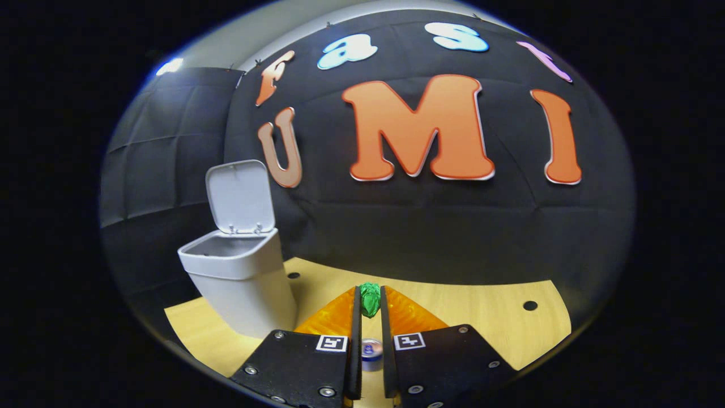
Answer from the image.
1. Quick one: the crumpled paper at (371, 298) nearer the lens than the open bin at (241, 278)?
yes
2. I need to know which is nearer the camera, point (432, 78) or point (317, 322).
point (317, 322)
3. In this picture, how far from the camera is point (464, 192)? I need it in centimetres.
~36.7 centimeters
4. distance camera point (322, 270)
I need it in centimetres.
~62.7 centimeters
5. In the actual world, the crumpled paper at (371, 298) is how far from point (322, 270)? I need it in centimetres.
~55.8 centimeters
6. Need to know if point (374, 79) is further from the camera than point (404, 262).
no
7. Find the distance between the open bin at (241, 278) and point (404, 199). I need it in centimetres.
~39.4 centimeters
